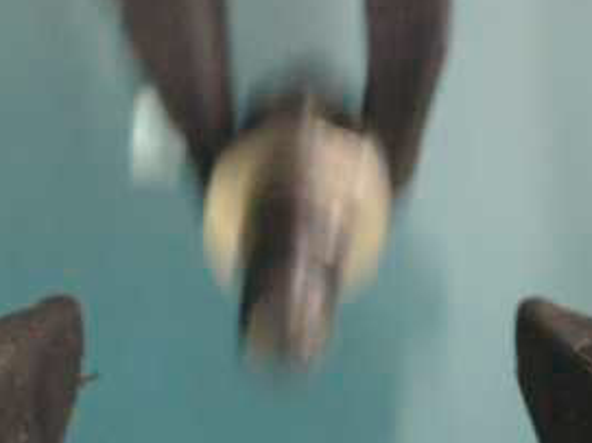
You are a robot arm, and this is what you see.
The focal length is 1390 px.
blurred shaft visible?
Yes
